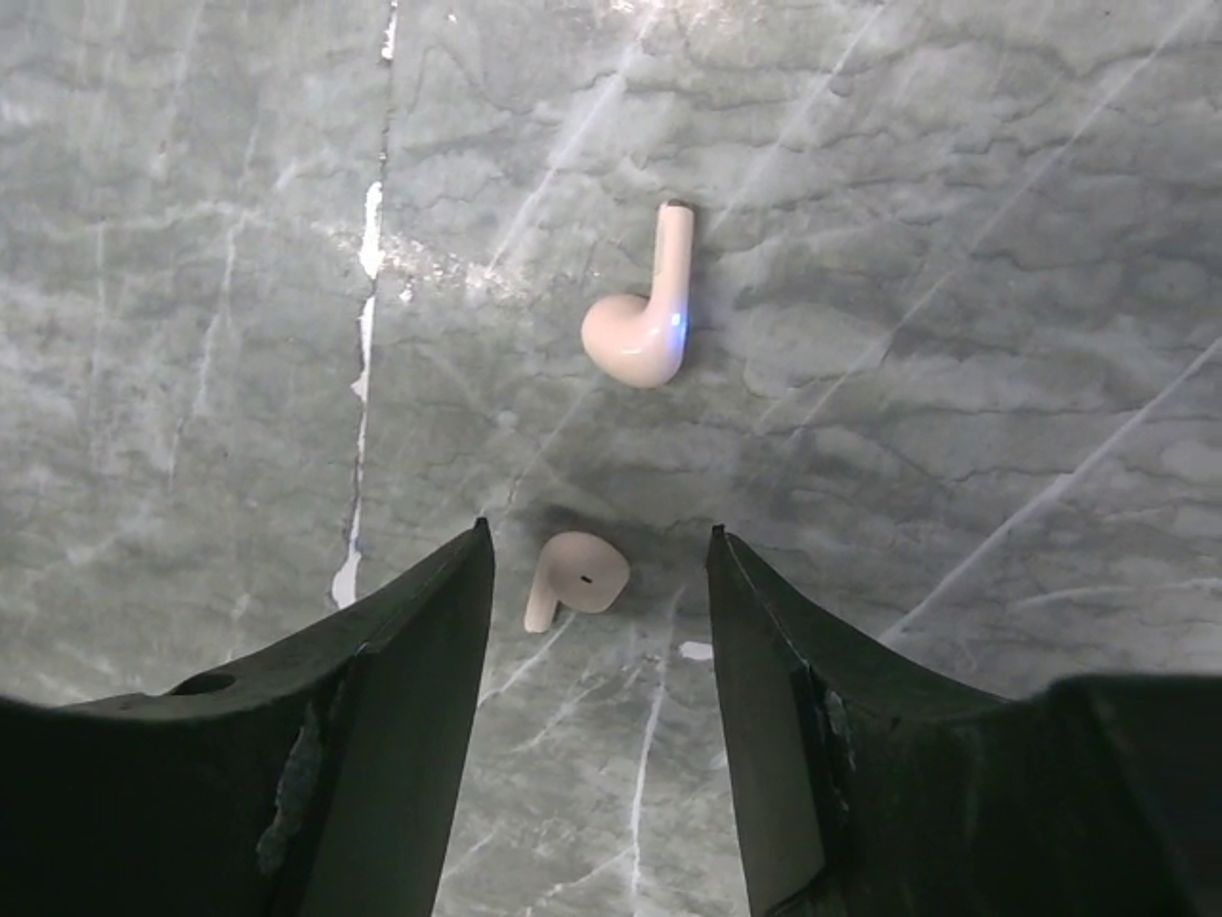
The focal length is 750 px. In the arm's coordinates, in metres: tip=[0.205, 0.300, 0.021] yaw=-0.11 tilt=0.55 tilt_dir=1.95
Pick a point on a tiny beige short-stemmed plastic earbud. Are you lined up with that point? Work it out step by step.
Tiny beige short-stemmed plastic earbud: at (583, 572)
Spot straight below the gripper: (612, 526)
Offset right in the image ≈ -0.005 m
Offset up in the image ≈ -0.010 m
Image right, in the arm's axes = (cos(yaw), sin(yaw)) = (cos(-0.11), sin(-0.11)) = (0.994, -0.110)
Image up, in the arm's axes = (-sin(yaw), cos(yaw)) = (0.110, 0.994)
Move = offset right × image right + offset up × image up = -0.005 × (0.994, -0.110) + (-0.010) × (0.110, 0.994) = (-0.006, -0.009) m
Goal = tip + move = (0.205, 0.300) + (-0.006, -0.009) = (0.199, 0.291) m
Length of the move = √((-0.006)² + (-0.009)²) = 0.011 m
Lined up (within 0.02 m)? 0.011 < 0.02, so yes
